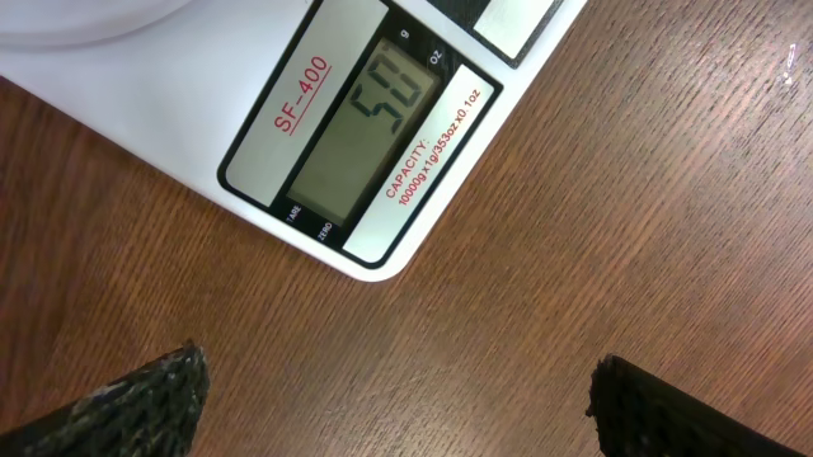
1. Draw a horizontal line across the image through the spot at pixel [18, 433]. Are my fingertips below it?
no
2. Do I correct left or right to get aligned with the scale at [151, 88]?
left
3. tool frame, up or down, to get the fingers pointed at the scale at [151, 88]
up
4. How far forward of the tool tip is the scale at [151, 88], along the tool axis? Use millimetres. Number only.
43
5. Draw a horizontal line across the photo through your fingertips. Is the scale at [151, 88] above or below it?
above
